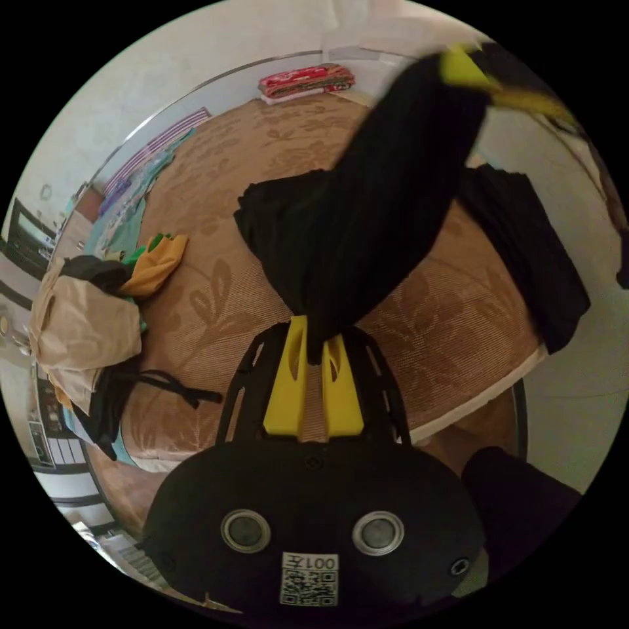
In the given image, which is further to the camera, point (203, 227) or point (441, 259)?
point (203, 227)

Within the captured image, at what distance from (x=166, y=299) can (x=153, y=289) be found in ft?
0.134

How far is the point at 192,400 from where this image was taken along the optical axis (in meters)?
0.259

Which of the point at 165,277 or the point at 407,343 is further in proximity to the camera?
the point at 165,277

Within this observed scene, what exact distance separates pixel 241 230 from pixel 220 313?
0.578ft

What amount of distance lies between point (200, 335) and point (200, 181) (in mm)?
579

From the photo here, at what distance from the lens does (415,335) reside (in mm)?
242

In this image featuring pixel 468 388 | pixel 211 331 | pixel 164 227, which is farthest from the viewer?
pixel 164 227

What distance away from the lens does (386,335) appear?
0.819 feet

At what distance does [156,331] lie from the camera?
329 millimetres

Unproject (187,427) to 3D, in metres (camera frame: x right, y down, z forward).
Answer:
(-0.225, 0.187, 0.240)

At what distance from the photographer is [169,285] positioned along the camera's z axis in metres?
0.359

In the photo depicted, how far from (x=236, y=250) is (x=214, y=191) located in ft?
0.953

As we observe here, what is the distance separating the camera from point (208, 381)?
0.277 m

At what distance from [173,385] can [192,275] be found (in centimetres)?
23.7

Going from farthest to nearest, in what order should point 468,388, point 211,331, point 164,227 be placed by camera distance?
point 164,227 > point 211,331 > point 468,388

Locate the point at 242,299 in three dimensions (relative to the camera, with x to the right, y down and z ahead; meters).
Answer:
(-0.134, -0.035, 0.315)

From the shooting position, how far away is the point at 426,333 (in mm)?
240

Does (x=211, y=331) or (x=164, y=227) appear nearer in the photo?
(x=211, y=331)

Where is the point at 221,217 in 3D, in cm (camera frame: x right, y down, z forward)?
(-23.9, -25.4, 38.8)

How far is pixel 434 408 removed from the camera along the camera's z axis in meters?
0.205

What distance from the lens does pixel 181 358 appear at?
0.300 m

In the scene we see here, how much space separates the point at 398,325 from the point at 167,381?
1.423ft
